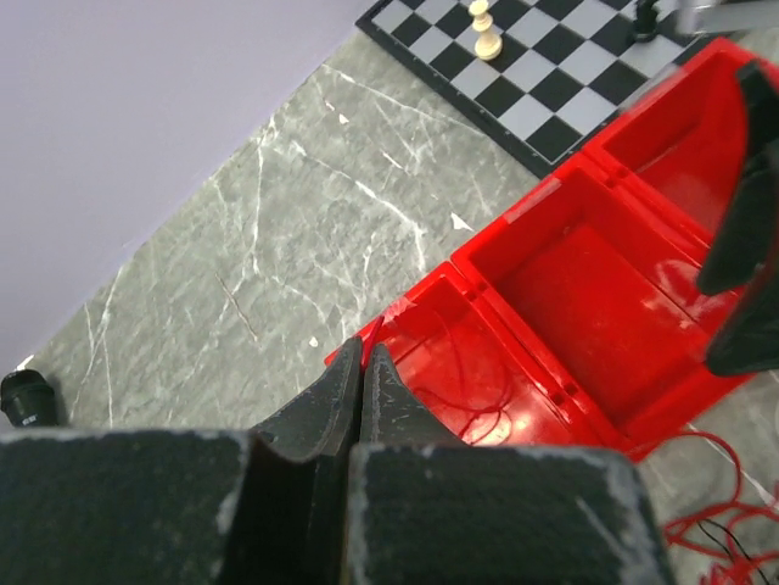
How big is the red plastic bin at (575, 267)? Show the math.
Real size ≈ 17.9 cm
Edge pixels: (528, 194), (706, 407)
Size in the image = √((706 - 528)² + (407 - 194)²) = 278 px
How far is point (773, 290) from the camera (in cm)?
19.0
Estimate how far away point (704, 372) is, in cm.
29.6
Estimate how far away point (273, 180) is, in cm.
54.1
